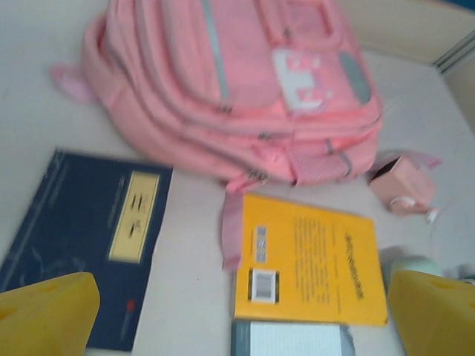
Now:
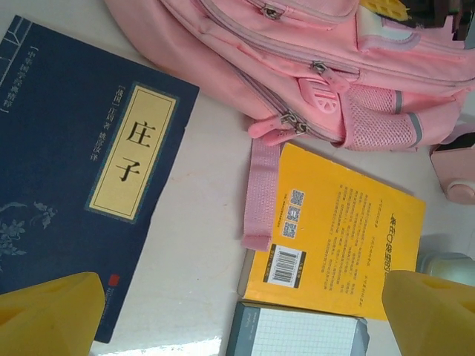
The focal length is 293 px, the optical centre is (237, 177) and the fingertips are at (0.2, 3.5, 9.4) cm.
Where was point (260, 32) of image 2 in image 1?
[220, 123]
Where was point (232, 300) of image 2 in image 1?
[228, 322]
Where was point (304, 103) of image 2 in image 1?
[261, 162]
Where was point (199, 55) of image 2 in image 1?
[183, 148]
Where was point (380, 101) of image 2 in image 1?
[315, 149]
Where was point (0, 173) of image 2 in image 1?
[49, 243]
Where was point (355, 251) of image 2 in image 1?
[321, 267]
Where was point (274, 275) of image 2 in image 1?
[256, 294]
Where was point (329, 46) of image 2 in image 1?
[269, 121]
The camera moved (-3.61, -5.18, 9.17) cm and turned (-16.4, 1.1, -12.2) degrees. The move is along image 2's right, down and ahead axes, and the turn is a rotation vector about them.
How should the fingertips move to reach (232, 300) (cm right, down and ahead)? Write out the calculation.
In image 1: (228, 322)
Lens distortion: small
Without the rotation = (228, 322) rotated by (16.4, -1.1, 12.2) degrees = (204, 224)
Disparity in y = 224 − 300 = -76 px
Pixels from centre = 224 − 177 = 47 px
Depth = (focal length × move down − pixels from centre × move ahead) ÷ disparity = (293 × (-5.18) − 47 × 9.17) ÷ (-76) = (-1517.74 − 430.99) ÷ (-76) = -1948.73 ÷ (-76) = 25.6 cm
Right of the camera = (x − centre x) × depth ÷ focal length = (232 − 237) × 25.6 ÷ 293 = -0.4 cm
Down from the camera = (y − centre y) × depth ÷ focal length = (300 − 177) × 25.6 ÷ 293 = 10.7 cm
From the fingertips = (right, down, depth) − fingertips = (-0.4, 10.7, 25.6) − (0.2, 3.5, 9.4) = (-0.6, 7.2, 16.2) cm
If I closed now, would that point be between the fingertips? no
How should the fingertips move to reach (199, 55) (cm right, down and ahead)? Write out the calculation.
In image 1: (183, 148)
Lens distortion: small
Without the rotation = (183, 148) rotated by (16.4, -1.1, 12.2) degrees = (190, 46)
Disparity in x = 190 − 199 = -9 px, too small to triangulate
Depth ≈ 22.2 cm
Right of the camera = (x − centre x) × depth ÷ focal length = (199 − 237) × 22.2 ÷ 293 = -2.9 cm
Down from the camera = (y − centre y) × depth ÷ focal length = (55 − 177) × 22.2 ÷ 293 = -9.2 cm
From the fingertips = (right, down, depth) − fingertips = (-2.9, -9.2, 22.2) − (0.2, 3.5, 9.4) = (-3.1, -12.7, 12.8) cm
If I closed now, would that point be between the fingertips? no
